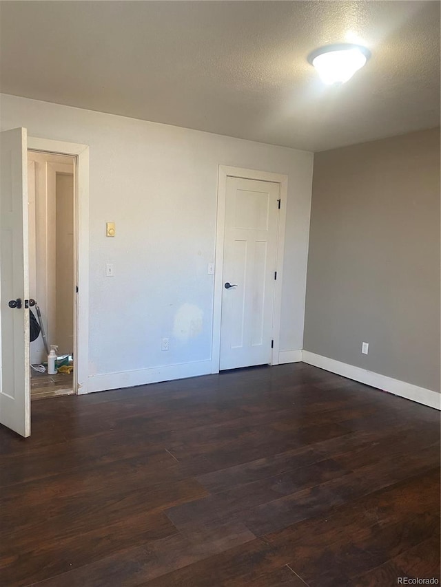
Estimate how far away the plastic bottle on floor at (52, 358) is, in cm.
427.3
